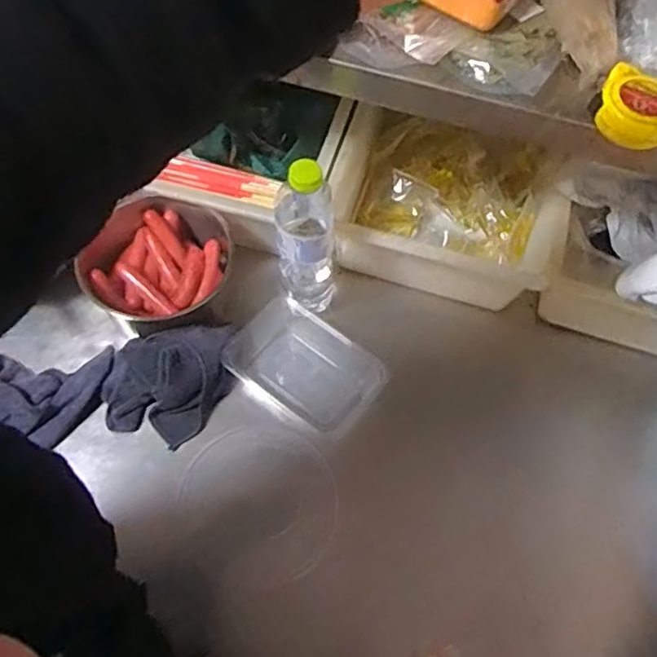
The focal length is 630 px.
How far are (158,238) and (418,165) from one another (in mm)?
375

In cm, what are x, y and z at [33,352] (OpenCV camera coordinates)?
(-32.1, 2.6, 68.7)

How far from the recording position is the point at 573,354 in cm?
81.0

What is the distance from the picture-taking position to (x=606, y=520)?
0.72 m

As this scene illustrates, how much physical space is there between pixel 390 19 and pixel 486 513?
0.58 meters

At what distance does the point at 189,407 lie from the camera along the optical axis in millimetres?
718

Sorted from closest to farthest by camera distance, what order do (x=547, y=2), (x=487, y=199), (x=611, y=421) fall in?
(x=547, y=2)
(x=611, y=421)
(x=487, y=199)

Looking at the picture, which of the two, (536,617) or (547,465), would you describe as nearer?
(536,617)

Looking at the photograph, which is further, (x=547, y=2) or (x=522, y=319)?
(x=522, y=319)

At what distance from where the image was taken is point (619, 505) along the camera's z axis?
2.375 ft

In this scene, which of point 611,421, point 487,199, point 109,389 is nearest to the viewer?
point 109,389

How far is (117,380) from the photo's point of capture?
695mm

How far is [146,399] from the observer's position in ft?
2.29

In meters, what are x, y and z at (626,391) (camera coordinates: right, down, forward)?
(0.363, 0.077, 0.771)

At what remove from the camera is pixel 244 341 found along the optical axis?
723 millimetres

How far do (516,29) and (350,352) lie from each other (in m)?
0.38

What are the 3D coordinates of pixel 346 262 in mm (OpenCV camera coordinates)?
(23, -85, 805)

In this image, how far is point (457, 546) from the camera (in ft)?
2.60

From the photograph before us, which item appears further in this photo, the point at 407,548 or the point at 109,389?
the point at 407,548

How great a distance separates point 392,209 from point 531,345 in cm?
25.9

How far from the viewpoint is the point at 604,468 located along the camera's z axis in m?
0.76

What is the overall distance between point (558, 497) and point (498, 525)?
0.265 feet

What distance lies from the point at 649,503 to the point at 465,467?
0.728ft
